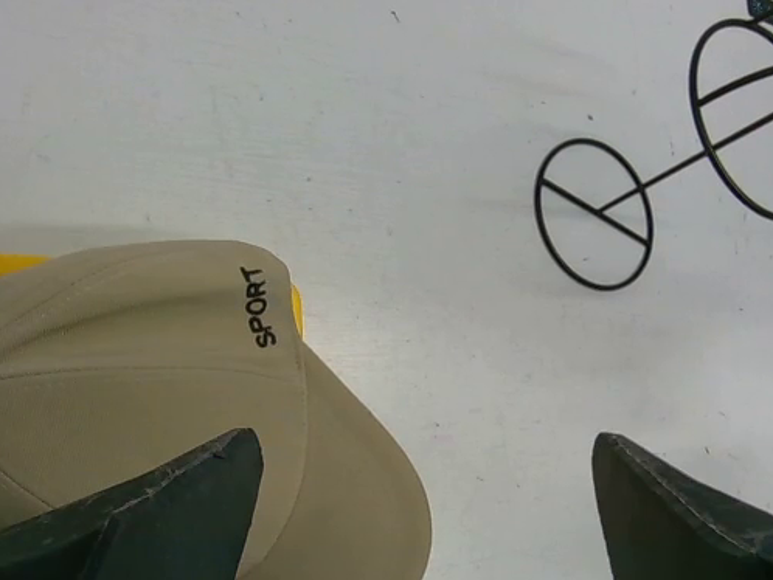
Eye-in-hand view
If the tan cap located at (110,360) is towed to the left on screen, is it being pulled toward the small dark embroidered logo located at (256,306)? No
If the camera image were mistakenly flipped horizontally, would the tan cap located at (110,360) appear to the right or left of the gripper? Right
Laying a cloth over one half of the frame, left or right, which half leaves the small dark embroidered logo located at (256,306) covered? Left
